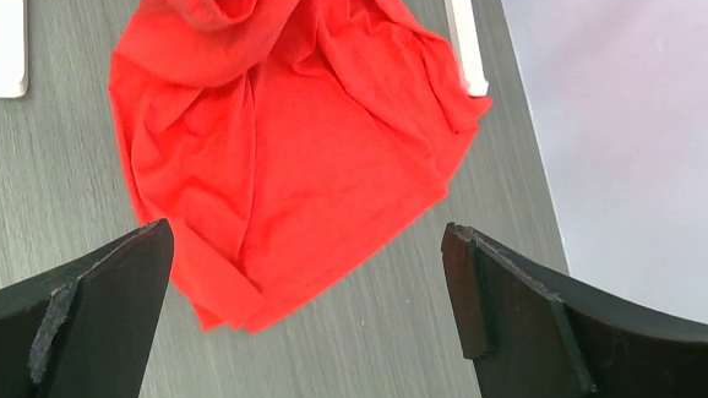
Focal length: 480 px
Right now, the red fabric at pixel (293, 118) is 41 centimetres from the gripper tips.
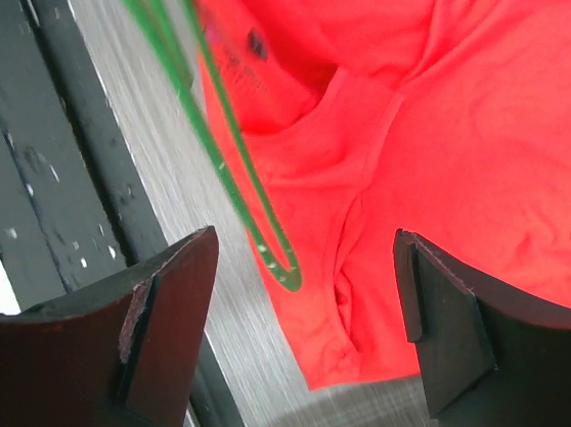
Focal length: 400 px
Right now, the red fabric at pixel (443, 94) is 29 centimetres from the gripper tips.
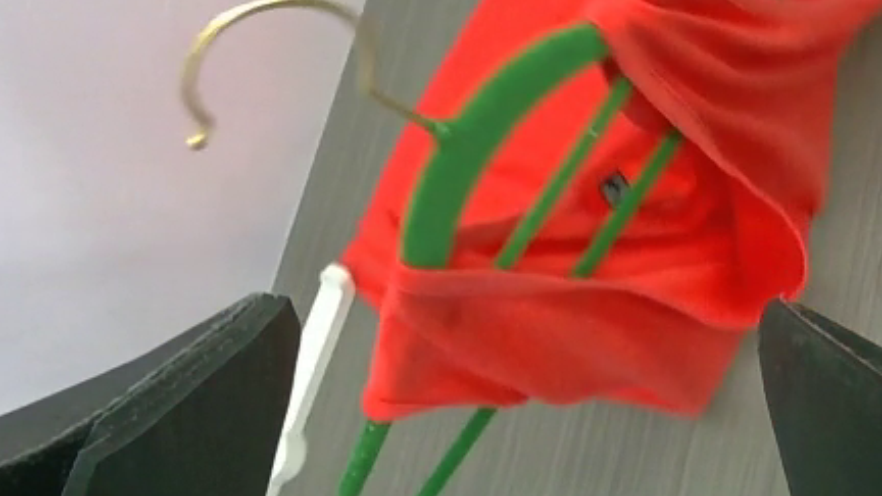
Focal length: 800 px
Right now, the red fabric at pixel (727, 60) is 21 centimetres from the gripper tips.
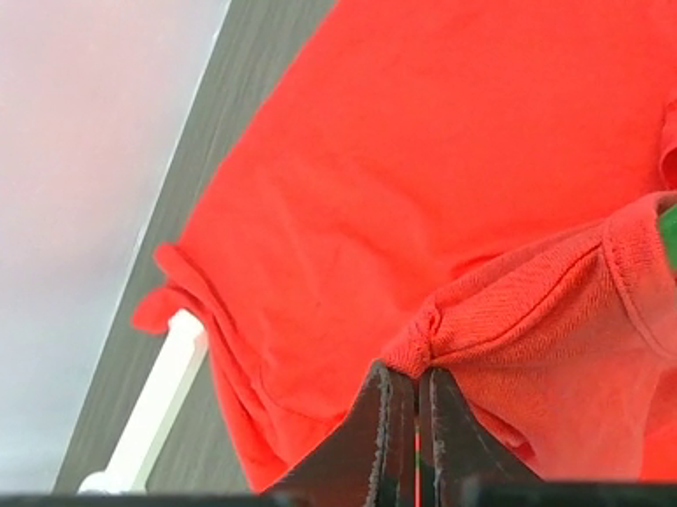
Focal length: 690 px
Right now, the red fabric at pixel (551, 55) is 36 centimetres from the gripper tips.
